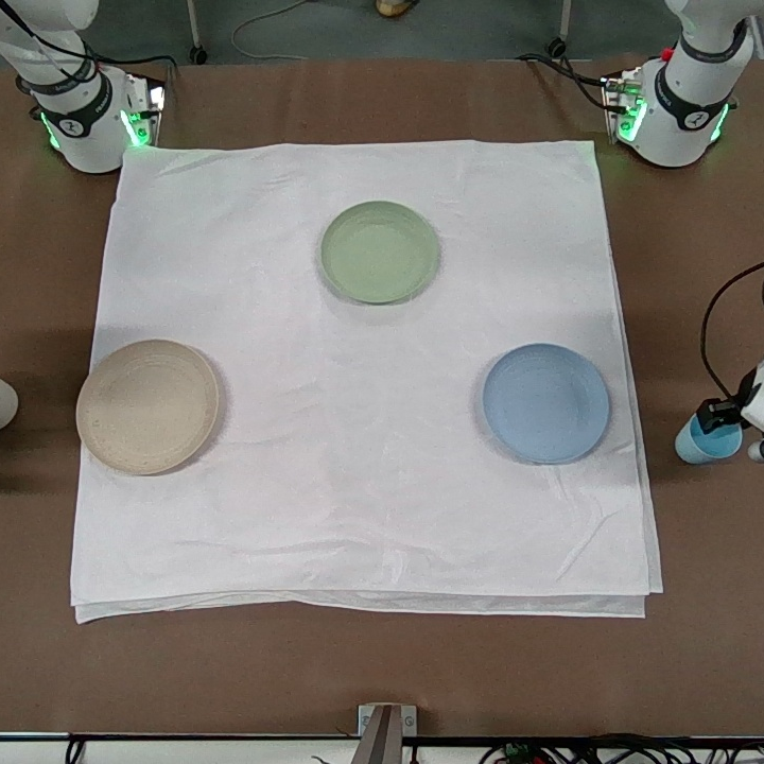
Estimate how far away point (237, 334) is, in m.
1.161
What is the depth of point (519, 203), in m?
1.250
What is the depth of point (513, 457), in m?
1.076
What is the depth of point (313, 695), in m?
0.977
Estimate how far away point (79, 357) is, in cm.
116.0
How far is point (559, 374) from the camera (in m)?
1.129
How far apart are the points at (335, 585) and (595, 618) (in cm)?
37.6
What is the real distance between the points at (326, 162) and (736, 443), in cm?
83.1
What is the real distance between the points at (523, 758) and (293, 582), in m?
0.390
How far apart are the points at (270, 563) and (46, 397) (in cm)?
47.1
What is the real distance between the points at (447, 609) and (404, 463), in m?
0.223
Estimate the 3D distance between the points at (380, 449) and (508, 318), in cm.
31.1
